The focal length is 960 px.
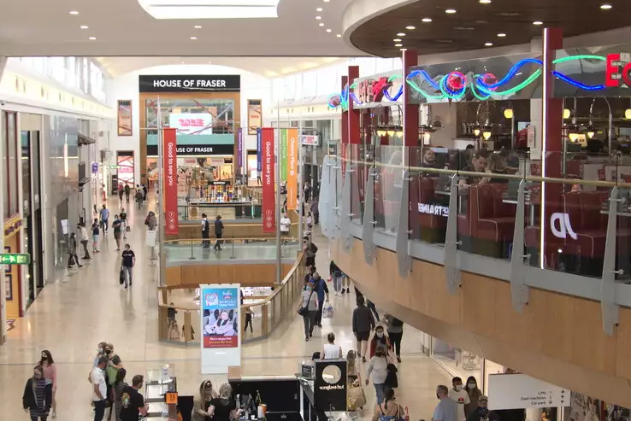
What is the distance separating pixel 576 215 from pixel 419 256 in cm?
269

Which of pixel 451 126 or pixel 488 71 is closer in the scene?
pixel 488 71

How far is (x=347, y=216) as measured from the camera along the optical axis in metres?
12.8

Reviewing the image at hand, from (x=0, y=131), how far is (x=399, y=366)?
31.9ft

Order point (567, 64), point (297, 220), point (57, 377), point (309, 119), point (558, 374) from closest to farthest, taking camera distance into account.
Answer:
point (558, 374)
point (567, 64)
point (57, 377)
point (297, 220)
point (309, 119)

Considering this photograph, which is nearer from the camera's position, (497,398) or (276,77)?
(497,398)

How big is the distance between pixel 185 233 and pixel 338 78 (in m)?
20.2

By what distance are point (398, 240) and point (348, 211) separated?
7.95ft

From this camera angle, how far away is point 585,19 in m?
15.4

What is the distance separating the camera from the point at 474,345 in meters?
9.21

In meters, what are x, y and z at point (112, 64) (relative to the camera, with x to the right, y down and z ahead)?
(-11.69, -8.41, 55.07)

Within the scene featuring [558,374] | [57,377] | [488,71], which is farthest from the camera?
[57,377]

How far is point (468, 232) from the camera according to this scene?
8982 millimetres

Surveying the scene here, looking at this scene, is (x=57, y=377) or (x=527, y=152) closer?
(x=527, y=152)

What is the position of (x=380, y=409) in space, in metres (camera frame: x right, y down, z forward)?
(0.89, 2.75, 13.17)

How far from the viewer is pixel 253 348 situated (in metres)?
19.9

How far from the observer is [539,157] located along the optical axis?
9229 millimetres

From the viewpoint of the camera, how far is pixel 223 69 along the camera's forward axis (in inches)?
2321

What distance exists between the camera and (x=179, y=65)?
61376 mm

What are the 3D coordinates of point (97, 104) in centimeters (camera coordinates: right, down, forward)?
(-1123, -546, 4932)

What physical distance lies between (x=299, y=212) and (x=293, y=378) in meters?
13.0

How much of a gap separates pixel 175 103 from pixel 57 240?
21.6 metres

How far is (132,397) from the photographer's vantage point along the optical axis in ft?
42.0
